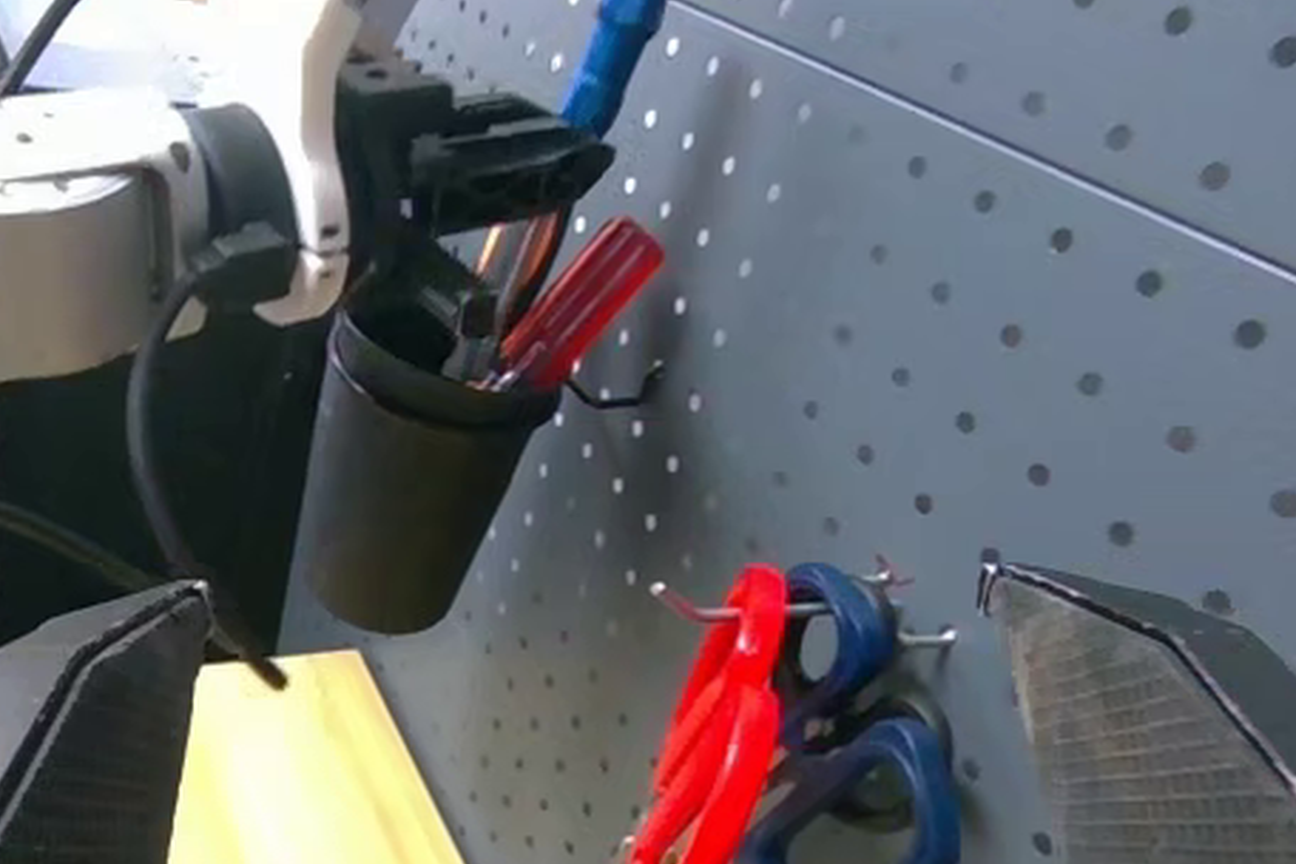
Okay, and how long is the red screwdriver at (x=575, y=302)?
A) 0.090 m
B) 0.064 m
B
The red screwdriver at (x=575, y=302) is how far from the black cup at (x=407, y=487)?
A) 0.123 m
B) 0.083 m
B
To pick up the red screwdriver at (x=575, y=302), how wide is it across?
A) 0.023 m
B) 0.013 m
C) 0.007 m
A
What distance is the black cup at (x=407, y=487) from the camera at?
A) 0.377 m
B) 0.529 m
A
